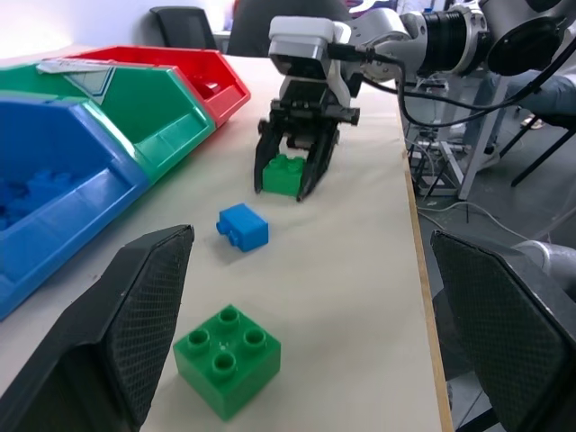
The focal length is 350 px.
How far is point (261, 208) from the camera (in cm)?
27.5
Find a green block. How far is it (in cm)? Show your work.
Location: (229, 357)
Endpoints: (194, 388), (260, 327)
Size in the image = √((260 − 194)² + (388 − 327)²) = 90 px
Physical size ≈ 3.7 cm
Depth = focal length × physical size ÷ size in the image = 350 × 3.7 ÷ 90 = 14.4 cm
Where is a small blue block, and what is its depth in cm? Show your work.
Location: (245, 229)
Endpoints: (221, 211), (263, 244)
Size in the image = √((263 − 221)² + (244 − 211)²) = 53 px
Physical size ≈ 3.6 cm
Depth = focal length × physical size ÷ size in the image = 350 × 3.6 ÷ 53 = 23.8 cm
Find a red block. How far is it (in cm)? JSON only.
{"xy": [202, 69], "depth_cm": 44.2}
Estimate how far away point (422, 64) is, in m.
0.34
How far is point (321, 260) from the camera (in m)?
0.23
